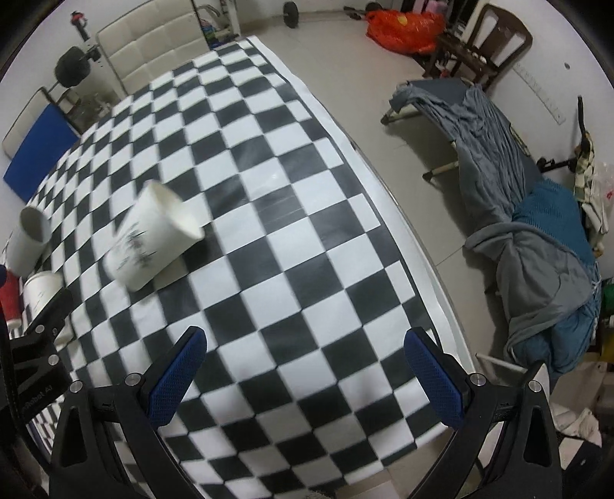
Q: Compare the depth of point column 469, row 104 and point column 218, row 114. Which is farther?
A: Point column 469, row 104.
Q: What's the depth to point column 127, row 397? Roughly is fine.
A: 5 cm.
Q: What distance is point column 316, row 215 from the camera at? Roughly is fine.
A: 24 cm.
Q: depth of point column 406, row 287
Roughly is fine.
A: 23 cm.
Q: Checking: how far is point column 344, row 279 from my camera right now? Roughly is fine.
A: 23 cm.
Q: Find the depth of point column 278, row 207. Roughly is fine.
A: 24 cm.
